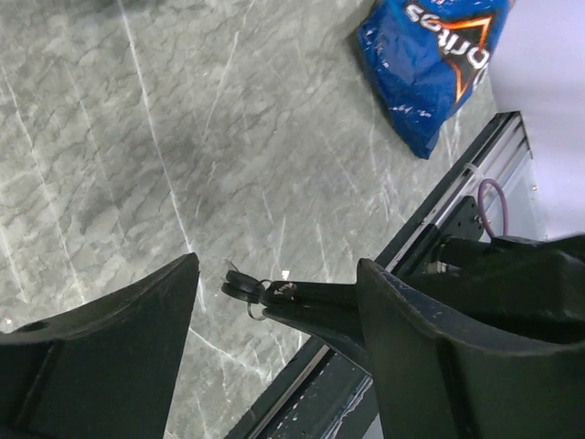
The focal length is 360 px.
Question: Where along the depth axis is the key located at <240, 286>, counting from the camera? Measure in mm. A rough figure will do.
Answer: 190 millimetres.

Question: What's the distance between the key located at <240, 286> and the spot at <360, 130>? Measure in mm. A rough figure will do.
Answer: Roughly 244 millimetres.

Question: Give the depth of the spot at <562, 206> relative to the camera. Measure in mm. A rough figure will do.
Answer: Roughly 624 millimetres from the viewpoint.

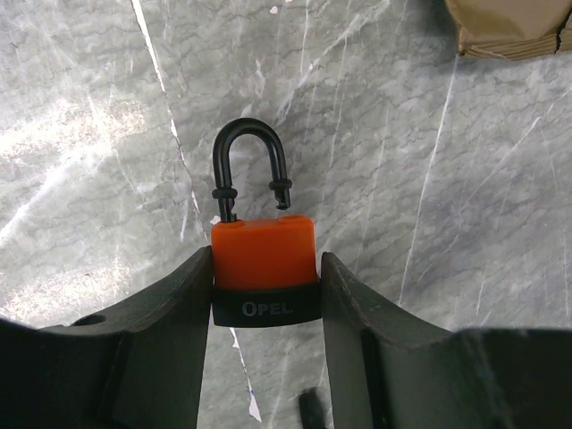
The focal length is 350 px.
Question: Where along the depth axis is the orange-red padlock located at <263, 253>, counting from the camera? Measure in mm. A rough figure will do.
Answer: 139 millimetres.

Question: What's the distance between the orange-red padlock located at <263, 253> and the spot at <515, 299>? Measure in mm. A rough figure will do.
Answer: Roughly 261 millimetres.

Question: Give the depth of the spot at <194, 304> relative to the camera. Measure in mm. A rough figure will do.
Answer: Roughly 106 millimetres from the viewpoint.

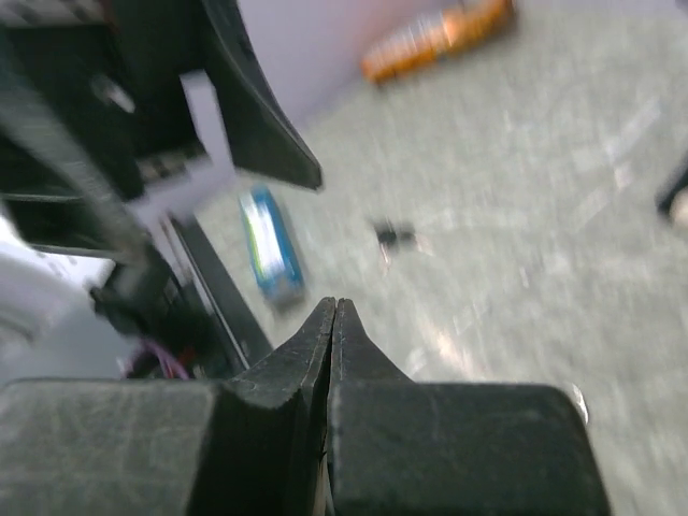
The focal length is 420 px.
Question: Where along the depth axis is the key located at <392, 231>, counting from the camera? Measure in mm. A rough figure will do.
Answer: 535 millimetres.

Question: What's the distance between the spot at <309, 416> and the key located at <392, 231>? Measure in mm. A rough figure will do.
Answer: Roughly 498 millimetres.

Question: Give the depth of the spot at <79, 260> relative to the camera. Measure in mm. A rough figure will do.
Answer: Roughly 442 millimetres from the viewpoint.

